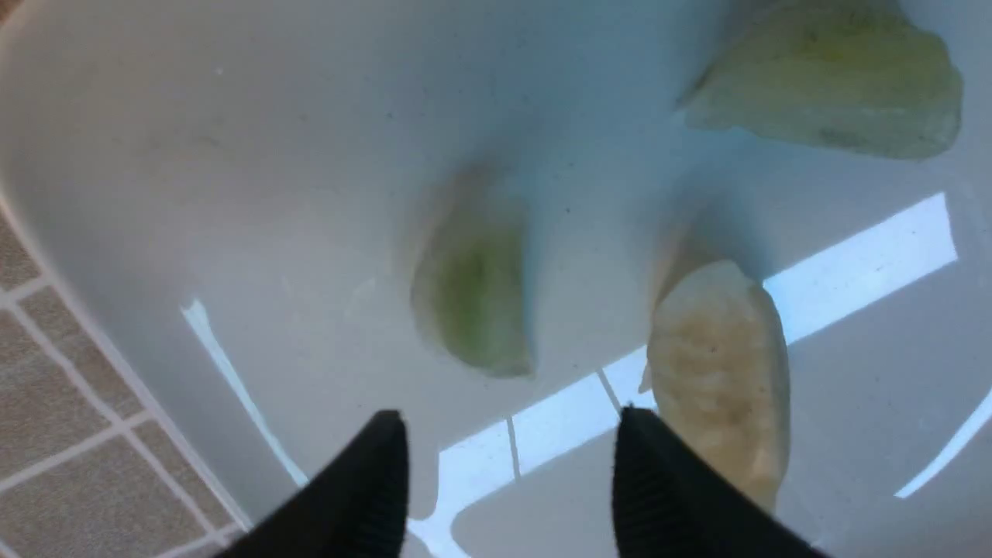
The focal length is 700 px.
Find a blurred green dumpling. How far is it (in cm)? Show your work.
Pixel: (473, 302)
Edge pixels: (466, 207), (472, 367)
Span in the image = √((472 - 466)² + (367 - 207)²) = 160 px
Real span ≈ 3.6 cm
Depth = focal length × real span / span in the image = 700 × 3.6 / 160 = 15.8 cm
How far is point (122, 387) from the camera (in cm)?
16.0
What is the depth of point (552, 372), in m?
0.169
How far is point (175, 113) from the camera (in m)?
0.127
